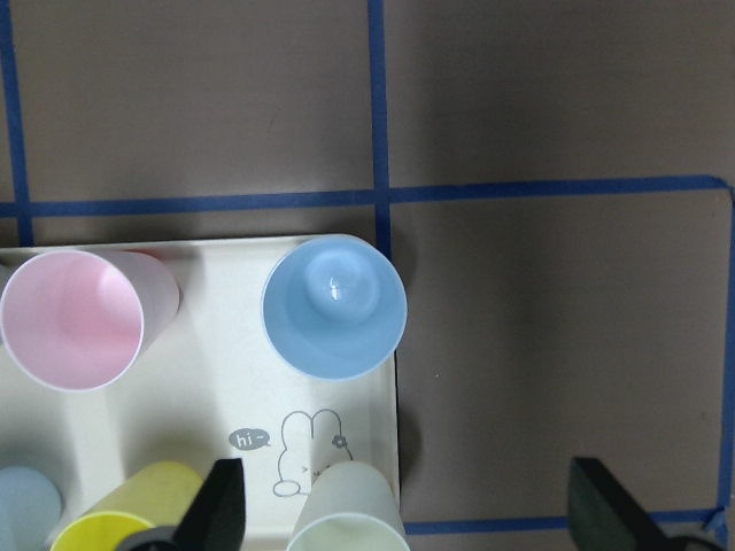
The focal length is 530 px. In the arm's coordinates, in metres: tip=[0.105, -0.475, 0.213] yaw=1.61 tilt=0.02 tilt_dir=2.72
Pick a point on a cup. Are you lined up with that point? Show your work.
Cup: pixel (83, 312)
Spot straight below the gripper: (393, 363)
Gap right in the image: about -0.193 m
Gap up in the image: about 0.024 m
Image right, in the arm's axes = (cos(yaw), sin(yaw)) = (cos(1.61), sin(1.61)) = (-0.039, 0.999)
Image up, in the arm's axes = (-sin(yaw), cos(yaw)) = (-0.999, -0.039)
Move = gap right * image right + gap up * image up = -0.193 * (-0.039, 0.999) + 0.024 * (-0.999, -0.039) = (-0.016, -0.194) m
Target = tip + move = (0.105, -0.475) + (-0.016, -0.194) = (0.089, -0.669) m
Length of the move = sqrt((-0.016)^2 + (-0.194)^2) = 0.195 m
Lined up (within 0.02 m)? 0.195 >= 0.02, so no
